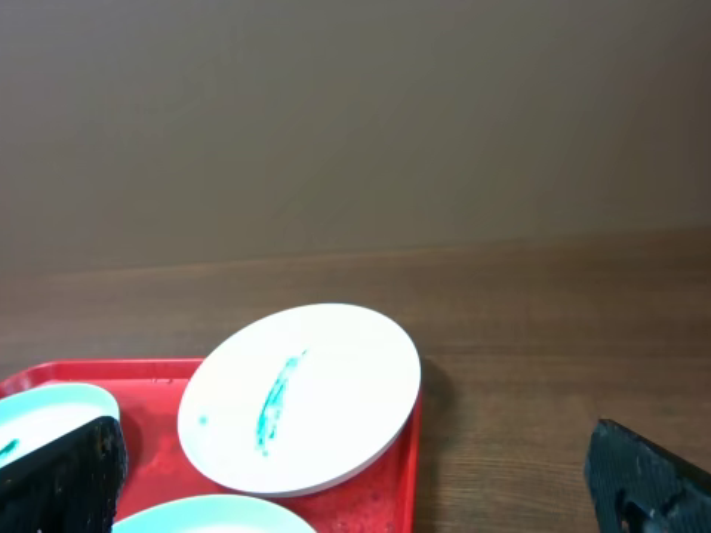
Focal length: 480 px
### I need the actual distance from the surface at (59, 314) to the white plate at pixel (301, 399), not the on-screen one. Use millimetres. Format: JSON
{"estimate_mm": 418}

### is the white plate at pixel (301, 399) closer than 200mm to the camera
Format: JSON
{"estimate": false}

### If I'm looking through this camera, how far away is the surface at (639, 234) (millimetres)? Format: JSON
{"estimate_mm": 564}

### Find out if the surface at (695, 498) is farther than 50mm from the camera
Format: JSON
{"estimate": true}

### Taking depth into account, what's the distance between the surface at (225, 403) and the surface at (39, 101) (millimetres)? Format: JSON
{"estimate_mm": 515}

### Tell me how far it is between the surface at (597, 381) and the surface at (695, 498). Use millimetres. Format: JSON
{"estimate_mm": 325}

